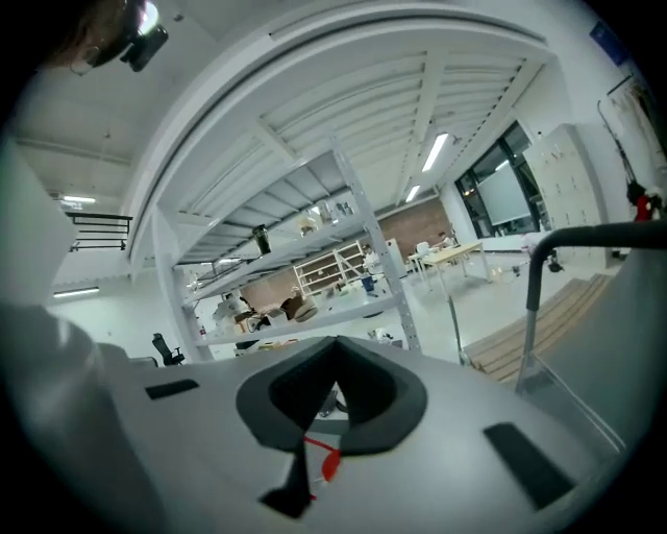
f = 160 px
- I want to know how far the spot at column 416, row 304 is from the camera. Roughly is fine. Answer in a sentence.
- Seen from the camera, the spot at column 416, row 304 lies at a depth of 290 centimeters.
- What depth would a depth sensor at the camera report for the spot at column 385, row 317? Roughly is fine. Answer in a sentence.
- The distance from the camera to the spot at column 385, row 317 is 291 centimeters.
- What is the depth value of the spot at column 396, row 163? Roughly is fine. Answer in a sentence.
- The spot at column 396, row 163 lies at roughly 282 centimeters from the camera.
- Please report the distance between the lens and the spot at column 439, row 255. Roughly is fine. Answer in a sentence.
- The camera sees the spot at column 439, row 255 at a depth of 271 centimeters.
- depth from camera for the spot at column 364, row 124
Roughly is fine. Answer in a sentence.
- The range from the camera to the spot at column 364, row 124 is 167 centimeters.
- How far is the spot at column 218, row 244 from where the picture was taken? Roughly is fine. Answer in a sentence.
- From where the picture was taken, the spot at column 218, row 244 is about 136 centimeters away.
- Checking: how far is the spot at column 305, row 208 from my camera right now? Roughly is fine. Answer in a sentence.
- From where the picture was taken, the spot at column 305, row 208 is about 140 centimeters away.
